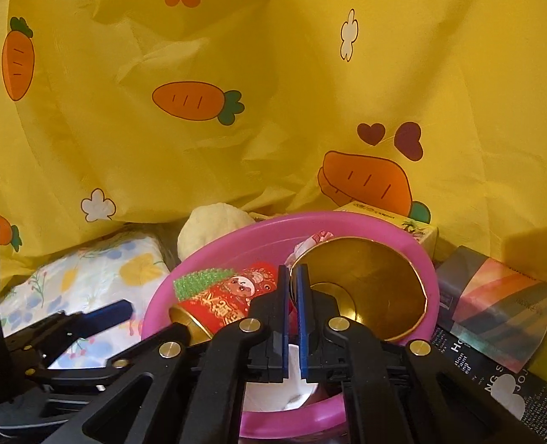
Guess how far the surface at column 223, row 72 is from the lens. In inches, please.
15.8 in.
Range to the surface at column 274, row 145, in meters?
0.486 m.
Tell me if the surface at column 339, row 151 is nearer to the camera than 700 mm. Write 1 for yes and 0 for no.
1
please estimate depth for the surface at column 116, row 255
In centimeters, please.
39.5 cm.
